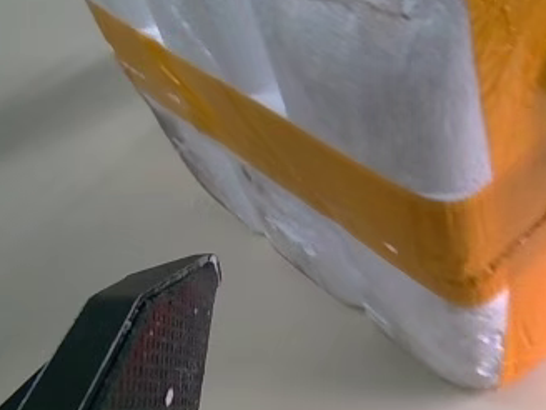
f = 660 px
Q1. Could you estimate how far the point at 125,347 is from the camera?
a. 10.0 centimetres
b. 5.0 centimetres
c. 7.1 centimetres
A1. c

Q2. What distance is the point at 107,407 from the camera at?
a. 3.8 centimetres
b. 2.2 centimetres
c. 6.5 centimetres
A2. c

Q3. Estimate the camera's range to the point at 65,357.
a. 3.8 centimetres
b. 7.1 centimetres
c. 1.1 centimetres
d. 2.0 centimetres
A3. b

Q4. Which sits closer to the camera, the point at 503,222 or the point at 178,317, in this frame?
a. the point at 178,317
b. the point at 503,222
A4. a

